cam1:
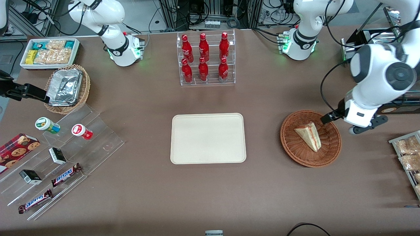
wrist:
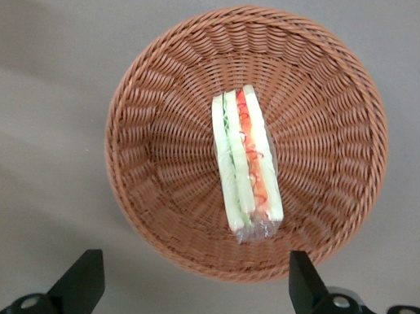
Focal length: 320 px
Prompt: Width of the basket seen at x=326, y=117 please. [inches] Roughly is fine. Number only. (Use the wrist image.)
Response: 11

